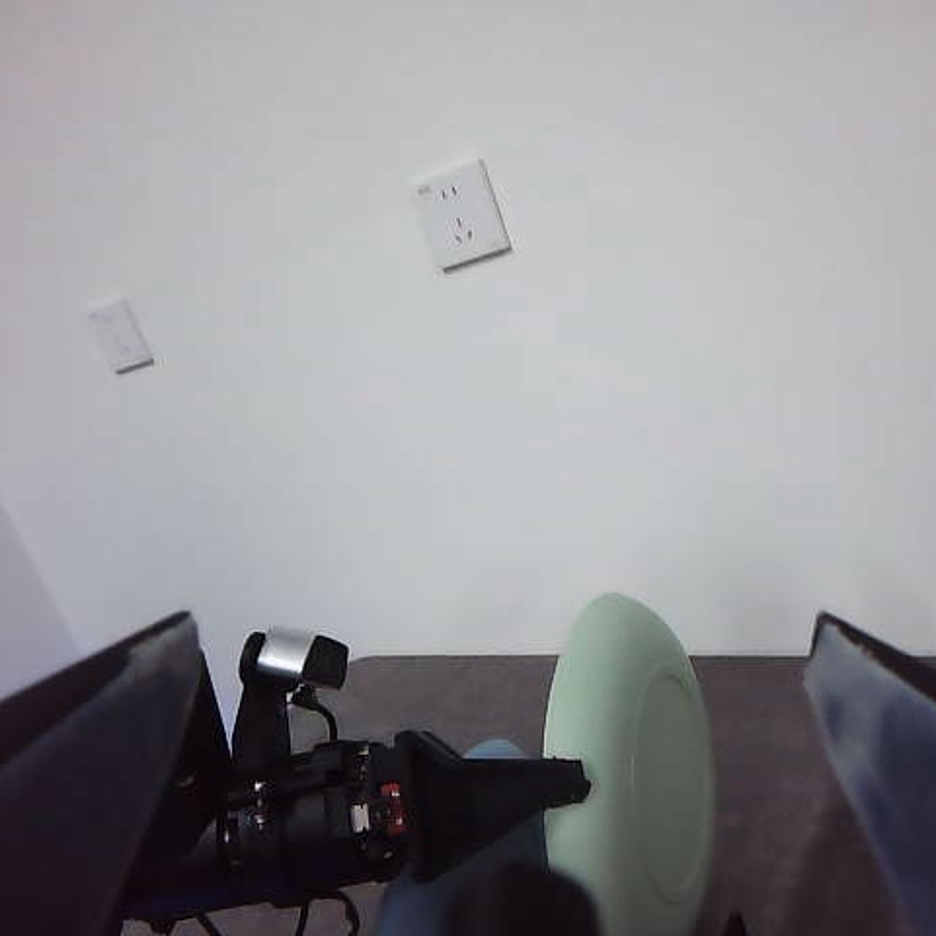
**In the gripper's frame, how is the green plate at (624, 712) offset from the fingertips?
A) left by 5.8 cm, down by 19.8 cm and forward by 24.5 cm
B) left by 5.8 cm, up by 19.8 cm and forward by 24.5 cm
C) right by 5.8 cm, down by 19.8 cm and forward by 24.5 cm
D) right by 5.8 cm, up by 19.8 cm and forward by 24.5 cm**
C) right by 5.8 cm, down by 19.8 cm and forward by 24.5 cm

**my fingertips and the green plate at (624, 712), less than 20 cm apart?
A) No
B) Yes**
A) No

